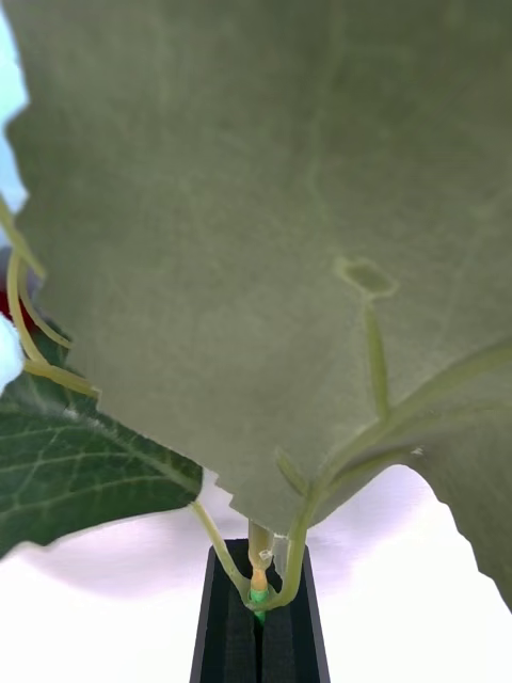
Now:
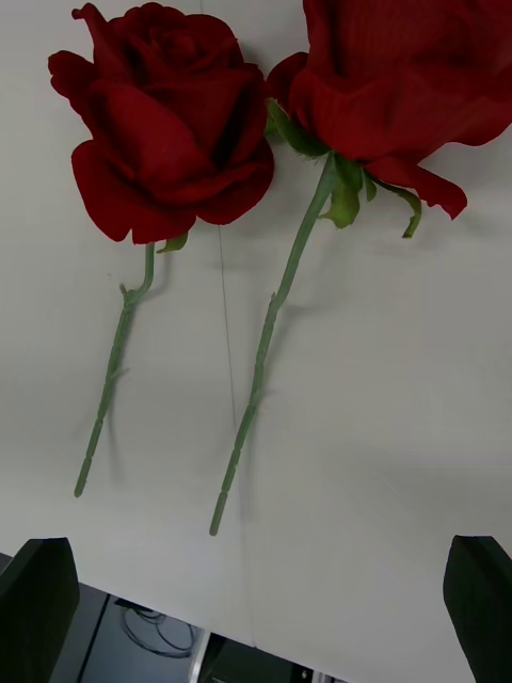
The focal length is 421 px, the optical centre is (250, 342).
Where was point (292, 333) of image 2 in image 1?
out of view
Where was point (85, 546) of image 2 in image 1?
out of view
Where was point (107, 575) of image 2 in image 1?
out of view
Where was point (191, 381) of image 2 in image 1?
out of view
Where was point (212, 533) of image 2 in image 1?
out of view
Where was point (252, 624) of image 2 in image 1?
out of view
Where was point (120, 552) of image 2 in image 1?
out of view
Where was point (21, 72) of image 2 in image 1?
out of view
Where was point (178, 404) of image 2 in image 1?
out of view
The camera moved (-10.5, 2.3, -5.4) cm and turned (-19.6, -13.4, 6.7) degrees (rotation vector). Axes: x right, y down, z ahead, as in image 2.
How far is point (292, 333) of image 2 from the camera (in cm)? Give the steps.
Same point in image 1: out of view, so can't triangulate
Depth ≈ 22.7 cm
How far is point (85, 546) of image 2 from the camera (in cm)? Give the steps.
Same point in image 1: out of view, so can't triangulate
Depth ≈ 40.8 cm
